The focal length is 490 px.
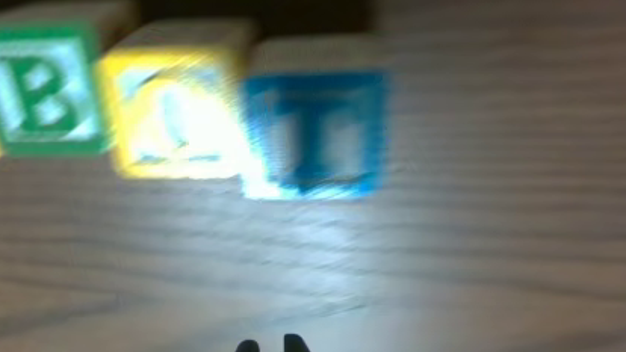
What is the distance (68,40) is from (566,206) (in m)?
0.139

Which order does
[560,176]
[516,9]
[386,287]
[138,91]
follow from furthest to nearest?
[386,287] > [560,176] > [516,9] > [138,91]

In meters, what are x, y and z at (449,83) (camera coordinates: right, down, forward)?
(0.035, -0.024, 0.134)

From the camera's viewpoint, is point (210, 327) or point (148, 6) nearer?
point (148, 6)

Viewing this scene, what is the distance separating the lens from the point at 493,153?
143 mm

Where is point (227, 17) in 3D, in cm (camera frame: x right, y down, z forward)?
(-2.2, -4.1, 12.7)

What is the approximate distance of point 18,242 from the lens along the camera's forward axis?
0.535ft

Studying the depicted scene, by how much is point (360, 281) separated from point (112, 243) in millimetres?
86

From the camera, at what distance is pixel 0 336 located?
0.186 meters

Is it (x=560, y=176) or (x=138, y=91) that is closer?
(x=138, y=91)

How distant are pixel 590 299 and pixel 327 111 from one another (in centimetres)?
11.8

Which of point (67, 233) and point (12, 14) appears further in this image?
point (67, 233)

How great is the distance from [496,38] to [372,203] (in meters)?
0.055

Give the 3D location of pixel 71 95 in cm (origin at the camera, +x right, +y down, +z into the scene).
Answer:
(-5.4, -1.8, 10.5)

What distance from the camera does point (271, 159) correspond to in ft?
0.365

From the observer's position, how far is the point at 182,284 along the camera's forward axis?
169 mm

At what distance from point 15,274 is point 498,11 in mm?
178

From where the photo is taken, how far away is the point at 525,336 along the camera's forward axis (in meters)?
0.174

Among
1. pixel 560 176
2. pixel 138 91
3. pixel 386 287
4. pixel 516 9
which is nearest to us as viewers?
pixel 138 91

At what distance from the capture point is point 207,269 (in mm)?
165

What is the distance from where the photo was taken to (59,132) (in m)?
0.109

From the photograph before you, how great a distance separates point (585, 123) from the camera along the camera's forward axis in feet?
0.453

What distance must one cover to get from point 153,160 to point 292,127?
3.4cm
